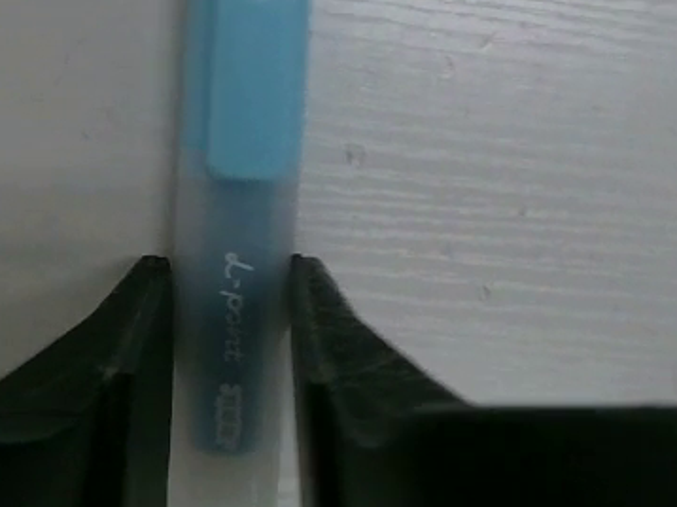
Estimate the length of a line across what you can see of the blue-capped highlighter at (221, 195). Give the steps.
Physical size ~ 2.3 cm
Edges: (179, 193), (296, 199)
Size in pixels = sqrt((296 - 179)**2 + (199 - 193)**2) = 117 px
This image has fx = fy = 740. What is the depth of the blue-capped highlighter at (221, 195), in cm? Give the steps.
Depth = focal length * physical size / size in pixels = 740 * 2.3 / 117 = 14.5 cm
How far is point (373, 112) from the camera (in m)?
0.155
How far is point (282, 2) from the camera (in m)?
0.139
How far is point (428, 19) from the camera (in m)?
0.154
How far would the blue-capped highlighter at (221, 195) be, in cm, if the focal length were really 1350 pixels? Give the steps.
Depth = focal length * physical size / size in pixels = 1350 * 2.3 / 117 = 26.5 cm
